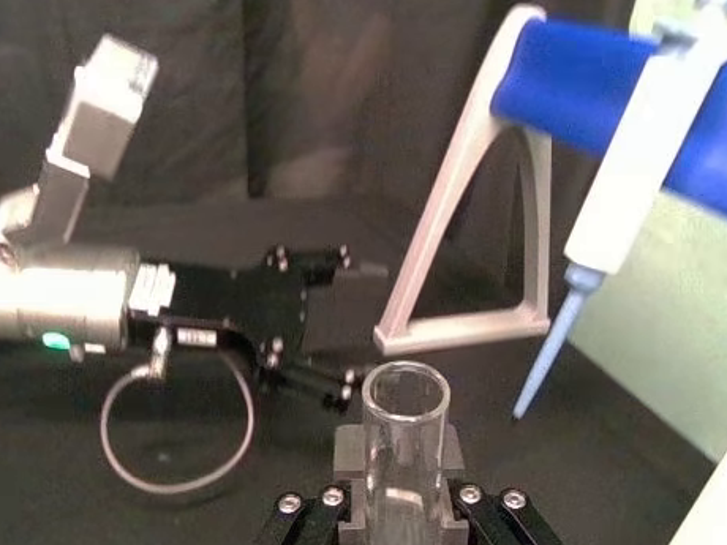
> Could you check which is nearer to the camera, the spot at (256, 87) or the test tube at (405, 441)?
The test tube at (405, 441)
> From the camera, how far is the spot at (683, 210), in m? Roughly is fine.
0.78m
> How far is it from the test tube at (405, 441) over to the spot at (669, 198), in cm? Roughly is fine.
77cm
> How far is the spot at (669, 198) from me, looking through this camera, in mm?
792mm
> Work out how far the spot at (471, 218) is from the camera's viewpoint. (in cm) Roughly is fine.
90cm
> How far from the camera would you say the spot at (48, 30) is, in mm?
615mm
